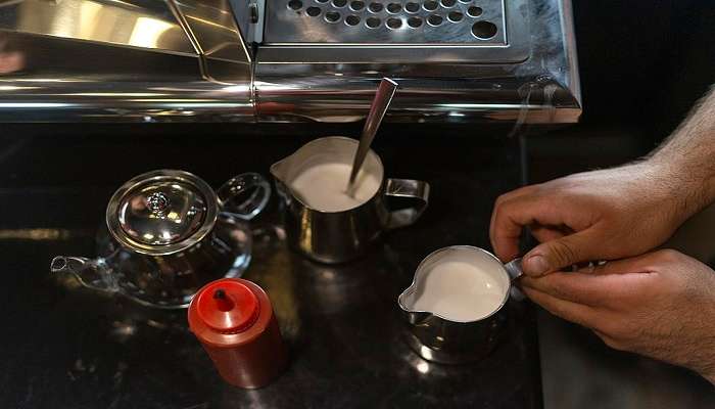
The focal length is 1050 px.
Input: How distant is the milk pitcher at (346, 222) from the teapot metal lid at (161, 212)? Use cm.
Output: 14.8 cm
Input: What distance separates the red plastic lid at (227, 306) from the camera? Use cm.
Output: 76.6 cm
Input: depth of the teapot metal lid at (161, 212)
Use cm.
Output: 83.1 cm
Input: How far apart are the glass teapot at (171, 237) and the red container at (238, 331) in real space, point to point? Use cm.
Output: 10.1 cm
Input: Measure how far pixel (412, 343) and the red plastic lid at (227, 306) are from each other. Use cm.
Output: 18.6 cm
